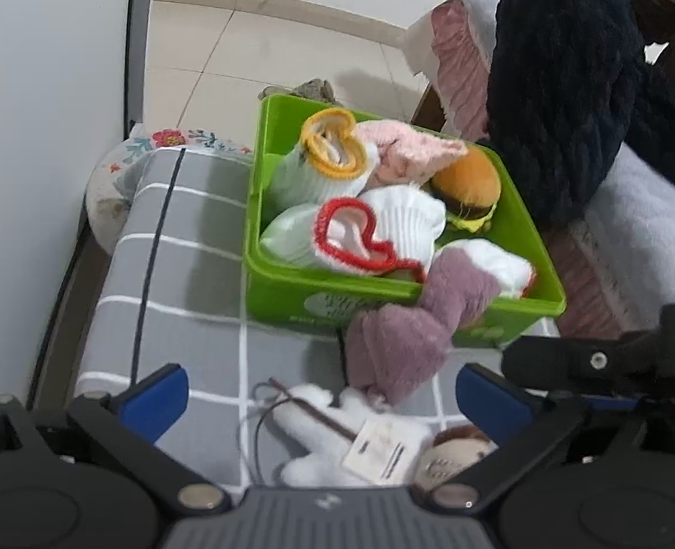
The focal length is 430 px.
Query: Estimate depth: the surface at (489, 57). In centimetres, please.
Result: 73.3 centimetres
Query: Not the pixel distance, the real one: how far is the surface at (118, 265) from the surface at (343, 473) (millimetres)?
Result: 205 millimetres
